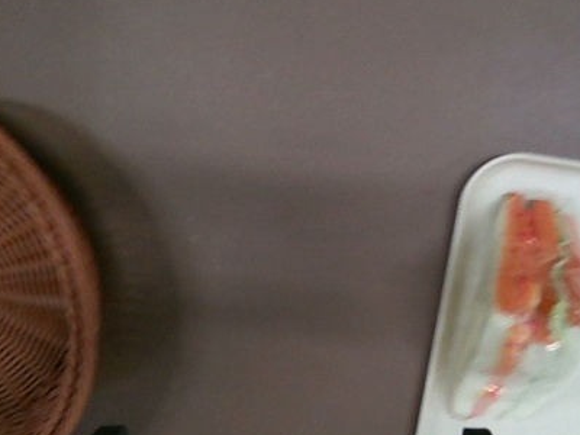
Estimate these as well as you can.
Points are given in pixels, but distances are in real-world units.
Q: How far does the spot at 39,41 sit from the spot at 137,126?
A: 89 mm
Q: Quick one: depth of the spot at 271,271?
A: 387 mm
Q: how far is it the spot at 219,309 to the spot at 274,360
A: 53 mm
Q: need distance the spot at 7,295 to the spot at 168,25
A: 225 mm
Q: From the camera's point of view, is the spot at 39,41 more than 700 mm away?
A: nope
